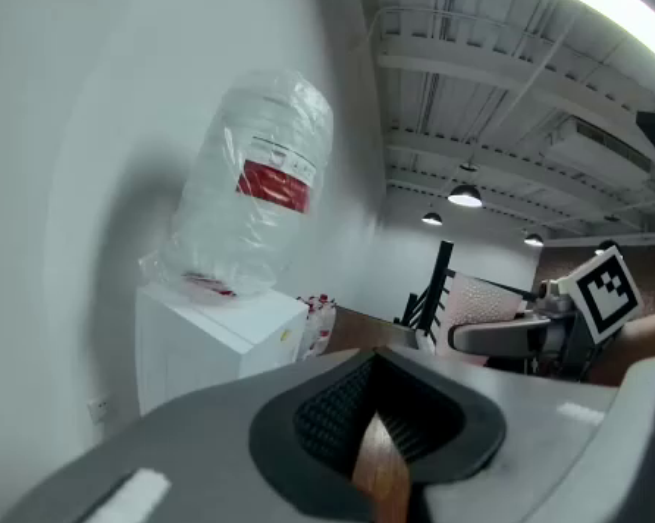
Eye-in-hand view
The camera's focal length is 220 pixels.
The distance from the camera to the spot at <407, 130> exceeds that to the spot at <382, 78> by 113.9 centimetres.
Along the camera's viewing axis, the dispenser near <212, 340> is 33.3 centimetres out.
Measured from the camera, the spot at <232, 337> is 35.3 centimetres away.
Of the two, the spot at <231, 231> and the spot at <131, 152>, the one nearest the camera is the spot at <231, 231>.
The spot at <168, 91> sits 43.2 centimetres from the camera.
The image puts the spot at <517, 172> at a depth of 273.8 centimetres.
